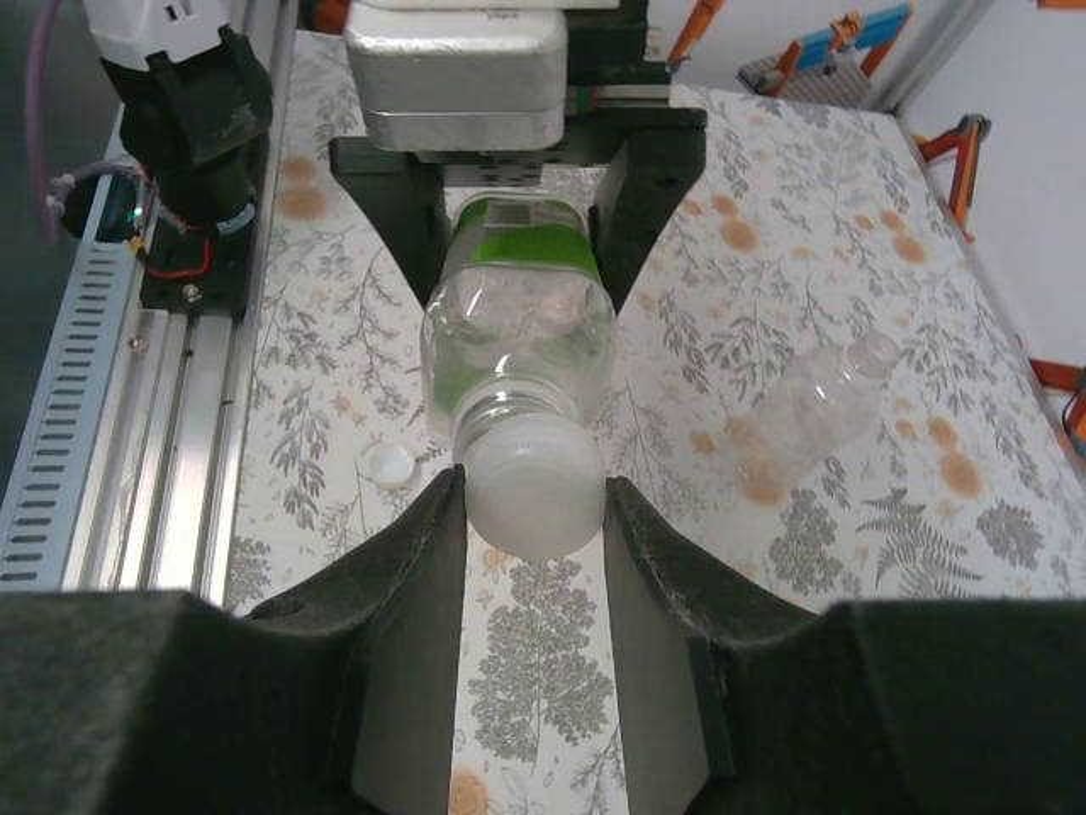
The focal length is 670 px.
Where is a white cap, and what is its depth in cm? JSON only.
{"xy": [537, 476], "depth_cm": 14.7}
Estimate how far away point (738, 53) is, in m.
0.810
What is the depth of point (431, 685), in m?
0.098
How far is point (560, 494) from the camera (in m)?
0.149
